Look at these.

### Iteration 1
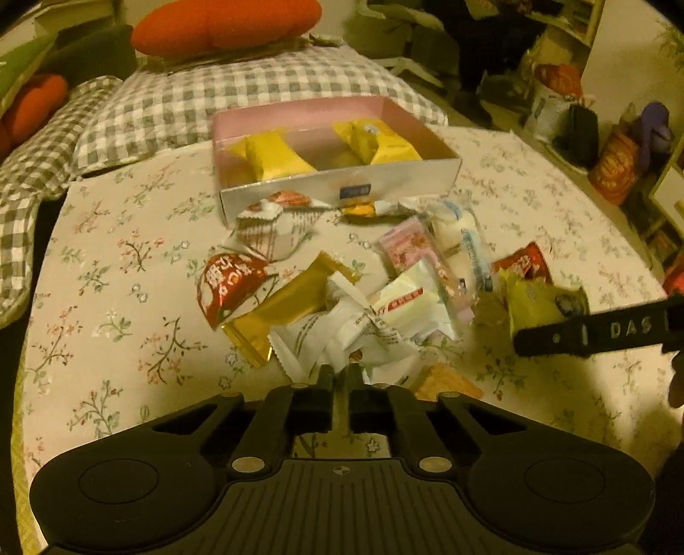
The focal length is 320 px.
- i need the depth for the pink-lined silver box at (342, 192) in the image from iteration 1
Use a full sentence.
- Relative to the camera, the pink-lined silver box at (342, 192) in the image from iteration 1 sits at a depth of 29.3 cm.
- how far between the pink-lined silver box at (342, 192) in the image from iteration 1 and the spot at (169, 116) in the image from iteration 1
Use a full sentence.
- In the real scene, the pink-lined silver box at (342, 192) in the image from iteration 1 and the spot at (169, 116) in the image from iteration 1 are separated by 27.7 cm, point to point.

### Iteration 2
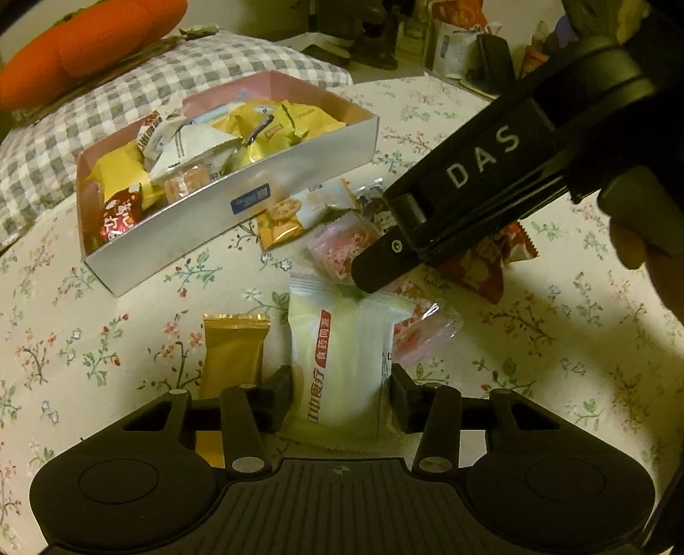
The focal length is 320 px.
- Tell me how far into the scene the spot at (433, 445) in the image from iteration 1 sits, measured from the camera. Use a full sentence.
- Measured from the camera, the spot at (433, 445) in the image from iteration 1 is 6.7 cm away.
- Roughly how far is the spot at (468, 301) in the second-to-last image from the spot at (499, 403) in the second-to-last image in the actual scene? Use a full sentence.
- The vector from the spot at (468, 301) in the second-to-last image to the spot at (499, 403) in the second-to-last image has a length of 7.8 cm.
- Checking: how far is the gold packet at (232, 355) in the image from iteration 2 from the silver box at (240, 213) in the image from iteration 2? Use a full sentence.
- Between the gold packet at (232, 355) in the image from iteration 2 and the silver box at (240, 213) in the image from iteration 2, the distance is 10.9 cm.
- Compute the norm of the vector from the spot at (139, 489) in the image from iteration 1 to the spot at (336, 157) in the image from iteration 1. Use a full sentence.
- The 3D distance between the spot at (139, 489) in the image from iteration 1 and the spot at (336, 157) in the image from iteration 1 comes to 38.0 cm.
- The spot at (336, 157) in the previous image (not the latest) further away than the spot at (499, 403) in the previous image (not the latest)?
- yes
